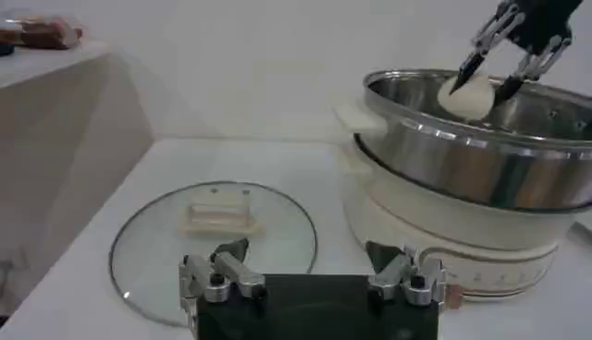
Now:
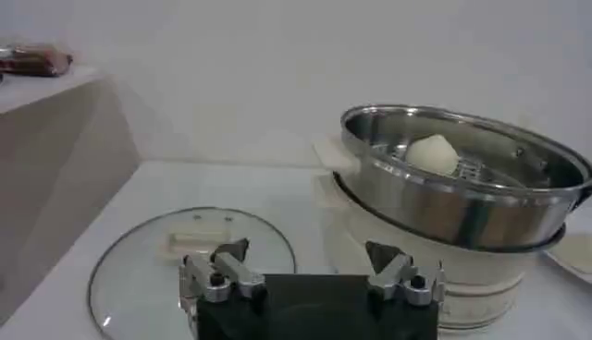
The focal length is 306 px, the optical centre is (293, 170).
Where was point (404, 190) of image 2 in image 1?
[433, 148]
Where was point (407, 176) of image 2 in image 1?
[437, 133]
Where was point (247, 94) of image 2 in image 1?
[260, 66]
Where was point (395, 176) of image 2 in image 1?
[424, 134]
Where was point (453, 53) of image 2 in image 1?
[478, 14]
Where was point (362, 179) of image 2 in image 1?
[388, 141]
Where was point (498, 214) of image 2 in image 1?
[536, 170]
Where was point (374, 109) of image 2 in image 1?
[396, 74]
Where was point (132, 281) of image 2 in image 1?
[153, 252]
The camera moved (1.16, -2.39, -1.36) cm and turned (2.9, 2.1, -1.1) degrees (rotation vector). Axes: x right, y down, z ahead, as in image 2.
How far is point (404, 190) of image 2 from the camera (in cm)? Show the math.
In image 1: (433, 148)
Lens distortion: small
With the camera's turn undone = (433, 148) rotated by (-2.9, -2.1, 1.1) degrees = (420, 166)
Shift in y = 166 − 190 = -24 px
Pixels from centre = 166 − 170 = -4 px
Depth = (focal length × move down − pixels from centre × move ahead) ÷ shift = (306 × (-2.39) − (-4) × (-1.36)) ÷ (-24) = (-731.34 − 5.44) ÷ (-24) = -736.78 ÷ (-24) = 30.7 cm
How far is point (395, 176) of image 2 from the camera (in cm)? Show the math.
In image 1: (424, 134)
Lens distortion: small
With the camera's turn undone = (424, 134) rotated by (-2.9, -2.1, 1.1) degrees = (411, 152)
Shift in y = 152 − 176 = -24 px
Pixels from centre = 152 − 170 = -18 px
Depth = (focal length × move down − pixels from centre × move ahead) ÷ shift = (306 × (-2.39) − (-18) × (-1.36)) ÷ (-24) = (-731.34 − 24.48) ÷ (-24) = -755.82 ÷ (-24) = 31.5 cm
